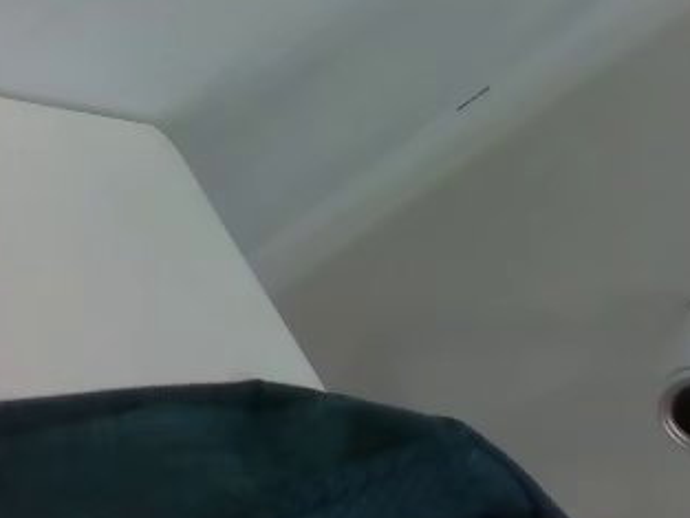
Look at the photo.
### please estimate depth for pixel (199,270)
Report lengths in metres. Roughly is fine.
0.82 metres.

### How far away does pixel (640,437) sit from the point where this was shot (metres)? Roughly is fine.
1.58 metres.

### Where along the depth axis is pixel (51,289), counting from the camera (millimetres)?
650 millimetres.

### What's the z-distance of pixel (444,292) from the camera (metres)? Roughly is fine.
1.61 metres.

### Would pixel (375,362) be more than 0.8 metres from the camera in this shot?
Yes.

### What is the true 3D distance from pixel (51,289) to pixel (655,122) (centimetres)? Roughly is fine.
102 centimetres.

